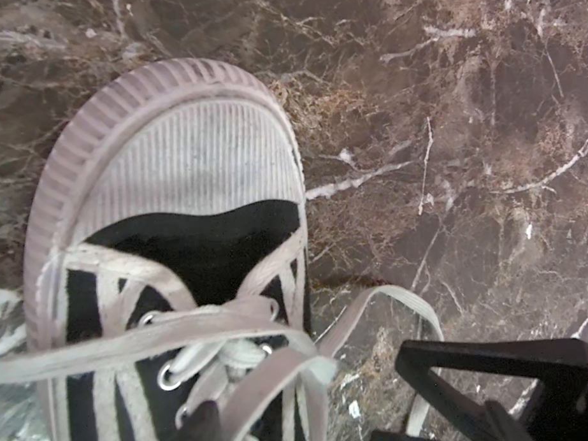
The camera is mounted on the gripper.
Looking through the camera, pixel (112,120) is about 134 millimeters away.
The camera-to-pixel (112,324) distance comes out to 140 millimeters.
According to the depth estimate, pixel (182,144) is 140 millimeters from the camera.
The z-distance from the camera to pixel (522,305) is 334 millimeters.
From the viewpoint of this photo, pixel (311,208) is 217 millimeters away.
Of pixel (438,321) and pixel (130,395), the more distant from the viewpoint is pixel (438,321).
